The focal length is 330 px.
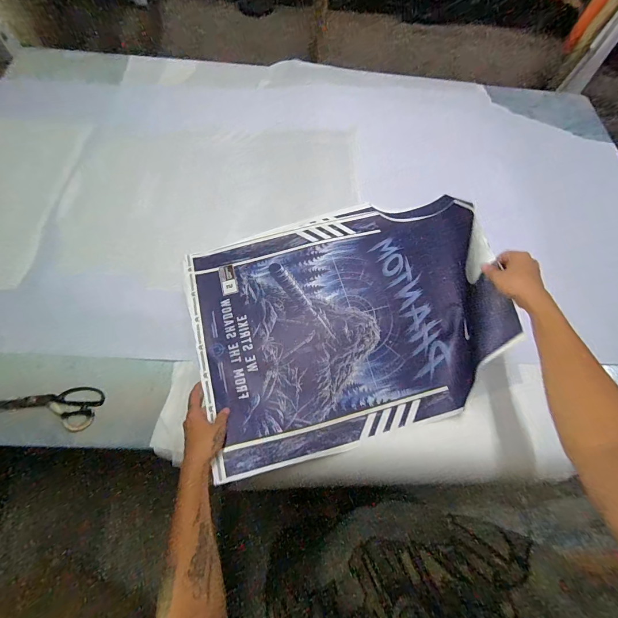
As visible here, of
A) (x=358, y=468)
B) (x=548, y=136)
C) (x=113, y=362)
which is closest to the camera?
(x=358, y=468)

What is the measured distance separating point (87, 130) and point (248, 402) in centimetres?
106.2

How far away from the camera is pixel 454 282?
28.64 inches

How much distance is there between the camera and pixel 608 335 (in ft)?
3.180

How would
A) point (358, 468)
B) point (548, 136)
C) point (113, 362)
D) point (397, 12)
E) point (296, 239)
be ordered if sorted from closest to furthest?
point (358, 468)
point (113, 362)
point (296, 239)
point (548, 136)
point (397, 12)

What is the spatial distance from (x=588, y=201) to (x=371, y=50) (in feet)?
3.641

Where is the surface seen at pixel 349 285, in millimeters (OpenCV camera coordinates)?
(93, -54, 754)

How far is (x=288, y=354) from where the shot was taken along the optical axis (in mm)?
691

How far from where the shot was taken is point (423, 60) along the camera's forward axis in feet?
4.977

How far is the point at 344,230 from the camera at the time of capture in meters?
0.819

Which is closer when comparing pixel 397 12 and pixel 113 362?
pixel 113 362

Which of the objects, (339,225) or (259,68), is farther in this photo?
(259,68)

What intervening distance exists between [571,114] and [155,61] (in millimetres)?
1460

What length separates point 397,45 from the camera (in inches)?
58.05

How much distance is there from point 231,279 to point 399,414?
469 millimetres

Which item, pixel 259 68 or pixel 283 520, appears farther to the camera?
pixel 259 68

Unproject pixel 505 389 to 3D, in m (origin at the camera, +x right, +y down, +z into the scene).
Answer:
(0.411, 0.168, 0.686)

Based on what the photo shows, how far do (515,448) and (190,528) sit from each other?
0.605 m

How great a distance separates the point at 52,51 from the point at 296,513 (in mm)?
1653

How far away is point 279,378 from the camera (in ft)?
2.199

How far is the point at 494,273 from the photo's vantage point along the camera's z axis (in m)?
0.578

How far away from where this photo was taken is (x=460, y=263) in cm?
73.3

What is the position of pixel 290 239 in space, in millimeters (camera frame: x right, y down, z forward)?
(-44, -170, 803)
